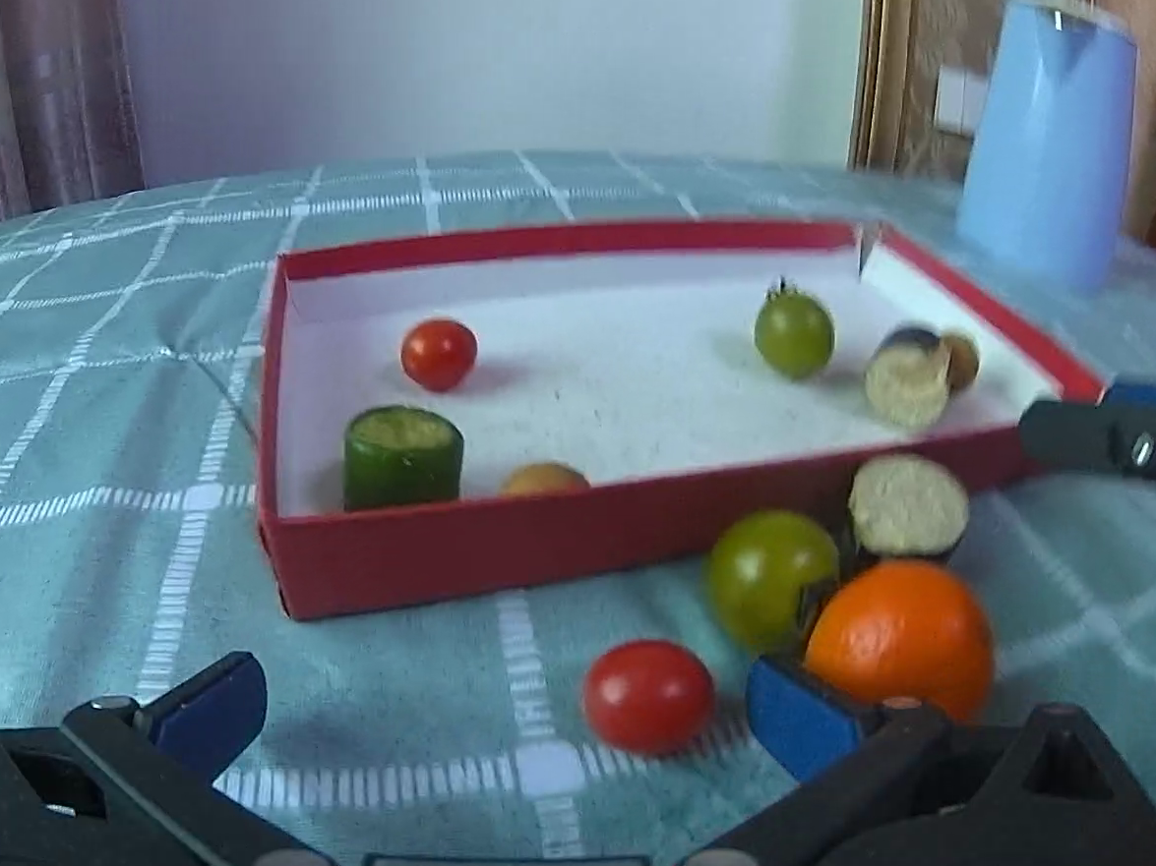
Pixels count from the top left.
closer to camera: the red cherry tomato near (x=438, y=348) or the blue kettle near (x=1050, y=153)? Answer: the red cherry tomato
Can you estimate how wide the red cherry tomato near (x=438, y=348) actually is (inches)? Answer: around 1.0 in
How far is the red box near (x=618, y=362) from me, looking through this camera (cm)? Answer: around 28.4 cm
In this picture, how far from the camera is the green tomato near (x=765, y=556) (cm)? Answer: around 15.9 cm
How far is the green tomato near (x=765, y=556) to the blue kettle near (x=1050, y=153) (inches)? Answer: around 20.0 in
